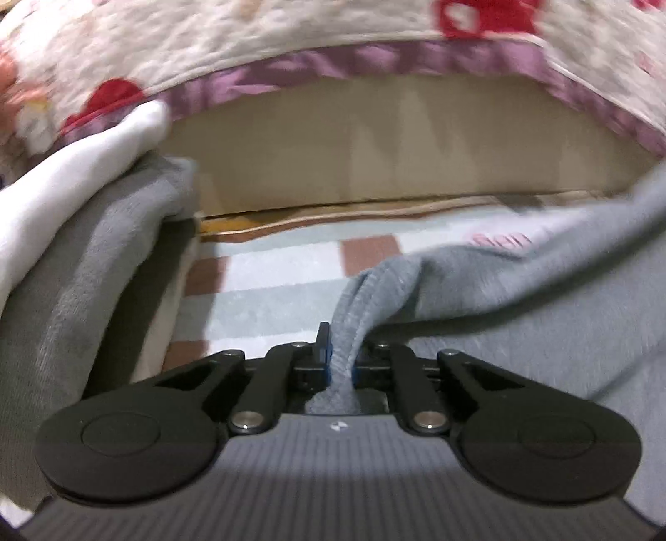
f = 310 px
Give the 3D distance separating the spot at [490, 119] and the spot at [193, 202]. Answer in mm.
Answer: The distance is about 394 mm.
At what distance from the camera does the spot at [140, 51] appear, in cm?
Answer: The depth is 26.6 cm.
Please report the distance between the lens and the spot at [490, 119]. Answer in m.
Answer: 0.351 m, roughly.
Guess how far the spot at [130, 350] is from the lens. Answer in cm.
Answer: Approximately 20.4 cm.
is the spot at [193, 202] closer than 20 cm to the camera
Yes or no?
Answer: No.
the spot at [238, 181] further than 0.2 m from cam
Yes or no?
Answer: Yes.
